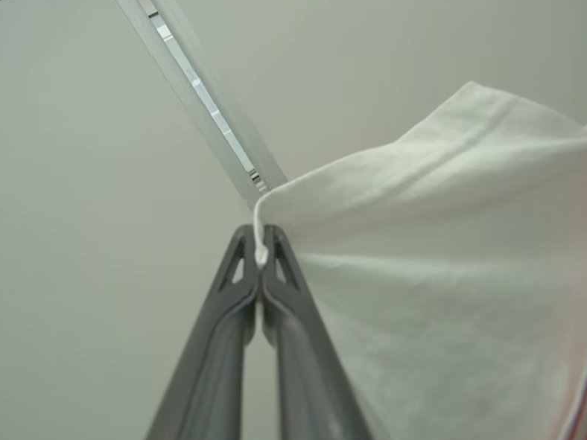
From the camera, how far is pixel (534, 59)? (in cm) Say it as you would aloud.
eighty-two centimetres

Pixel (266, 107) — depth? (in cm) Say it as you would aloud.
sixty-four centimetres

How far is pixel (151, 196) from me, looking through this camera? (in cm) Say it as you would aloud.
fifty-seven centimetres

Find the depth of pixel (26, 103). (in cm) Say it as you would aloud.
fifty-three centimetres

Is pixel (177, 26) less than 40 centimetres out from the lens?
no

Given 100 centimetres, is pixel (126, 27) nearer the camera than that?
yes

